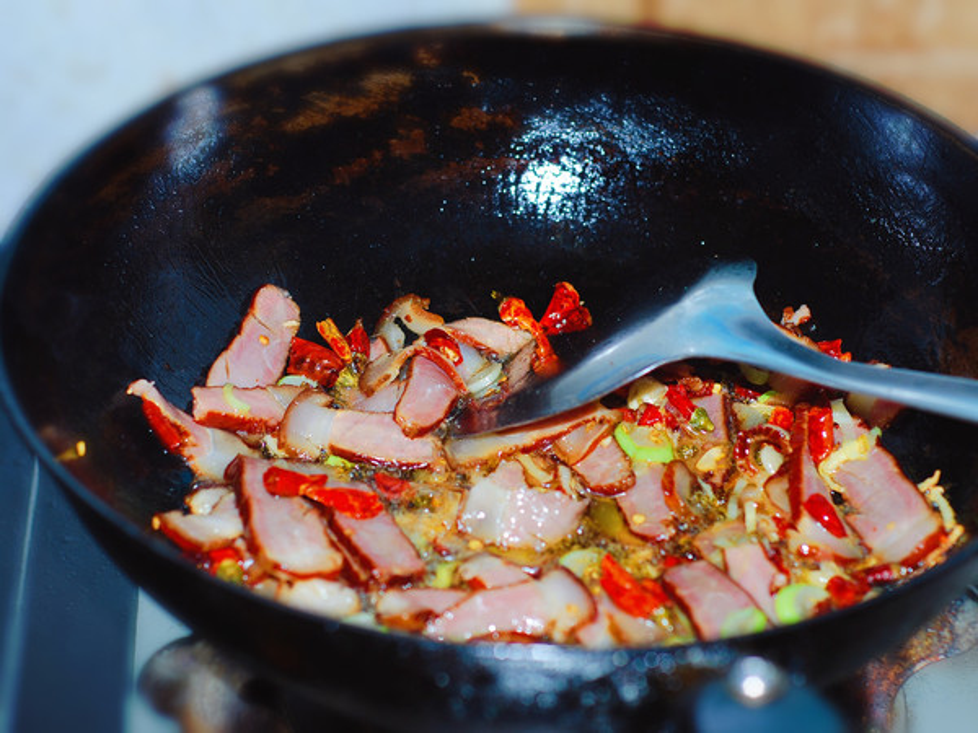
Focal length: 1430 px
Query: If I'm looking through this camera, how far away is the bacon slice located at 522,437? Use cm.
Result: ~45cm
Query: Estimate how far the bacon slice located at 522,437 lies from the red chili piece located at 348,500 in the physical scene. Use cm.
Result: ~6cm
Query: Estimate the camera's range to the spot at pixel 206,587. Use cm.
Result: ~33cm
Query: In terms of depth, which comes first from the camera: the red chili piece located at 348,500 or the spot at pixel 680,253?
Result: the red chili piece located at 348,500
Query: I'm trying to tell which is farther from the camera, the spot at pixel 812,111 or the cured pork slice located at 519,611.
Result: the spot at pixel 812,111
